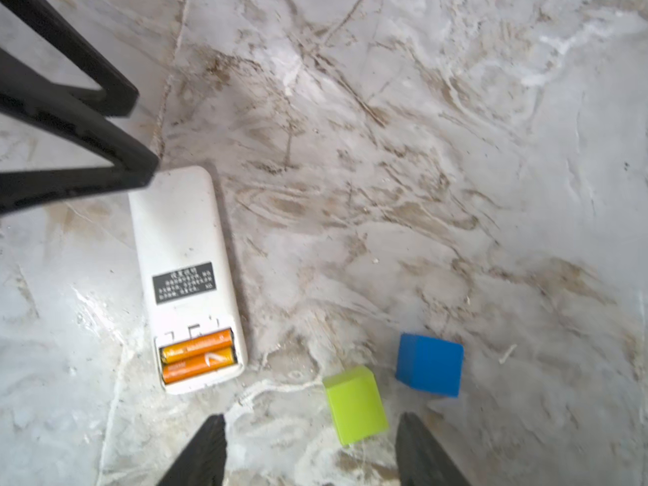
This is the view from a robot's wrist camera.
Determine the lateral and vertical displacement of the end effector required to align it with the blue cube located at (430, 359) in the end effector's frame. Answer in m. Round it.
It's 0.07 m right and 0.06 m down.
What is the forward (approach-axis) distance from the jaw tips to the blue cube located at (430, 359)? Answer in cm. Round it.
Close to 9 cm.
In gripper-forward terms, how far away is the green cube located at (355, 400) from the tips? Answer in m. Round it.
0.07 m in the pointing direction.
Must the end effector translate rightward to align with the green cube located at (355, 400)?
Yes
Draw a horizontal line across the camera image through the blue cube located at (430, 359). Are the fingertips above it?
No.
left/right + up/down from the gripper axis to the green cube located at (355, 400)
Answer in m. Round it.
Move 0.03 m right and 0.08 m down.
